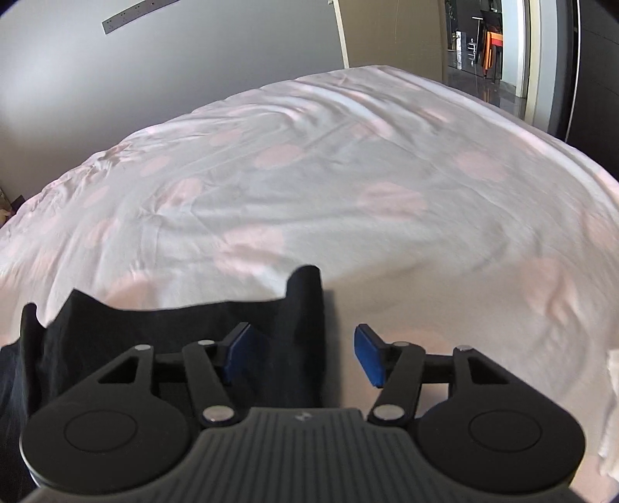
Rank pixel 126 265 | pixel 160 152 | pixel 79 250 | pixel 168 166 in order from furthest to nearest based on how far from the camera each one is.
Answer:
pixel 160 152 > pixel 168 166 > pixel 79 250 > pixel 126 265

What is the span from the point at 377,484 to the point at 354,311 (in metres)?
0.178

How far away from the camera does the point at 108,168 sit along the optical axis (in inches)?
23.04

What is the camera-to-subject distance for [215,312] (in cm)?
23.4

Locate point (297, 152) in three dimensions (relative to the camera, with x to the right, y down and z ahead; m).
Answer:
(-0.010, -0.152, 0.393)

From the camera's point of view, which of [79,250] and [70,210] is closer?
[79,250]

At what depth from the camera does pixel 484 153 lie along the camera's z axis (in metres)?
0.326

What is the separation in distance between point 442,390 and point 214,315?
7.18 inches

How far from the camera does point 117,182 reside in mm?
499

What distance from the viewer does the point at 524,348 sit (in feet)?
0.525

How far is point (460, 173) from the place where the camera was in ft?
0.997

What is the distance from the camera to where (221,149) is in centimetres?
46.5

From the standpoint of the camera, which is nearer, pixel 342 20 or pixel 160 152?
pixel 160 152

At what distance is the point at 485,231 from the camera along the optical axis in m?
0.238

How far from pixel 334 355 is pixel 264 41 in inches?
62.69

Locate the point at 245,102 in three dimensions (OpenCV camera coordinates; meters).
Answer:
(-0.154, -0.408, 0.662)

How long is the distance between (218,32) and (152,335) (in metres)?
1.552
